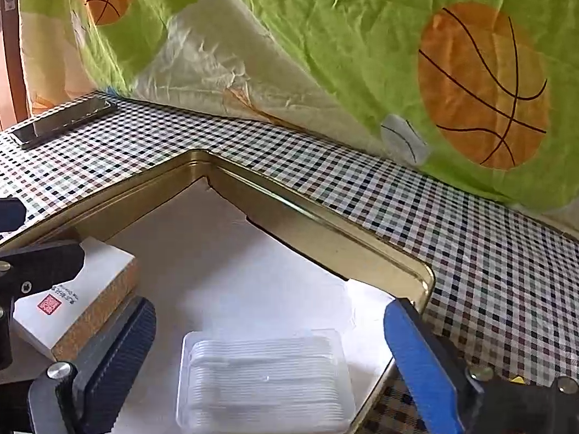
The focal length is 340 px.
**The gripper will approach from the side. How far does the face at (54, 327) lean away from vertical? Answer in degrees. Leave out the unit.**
86

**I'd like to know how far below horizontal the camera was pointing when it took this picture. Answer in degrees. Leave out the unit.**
38

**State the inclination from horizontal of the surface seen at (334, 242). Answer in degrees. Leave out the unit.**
89

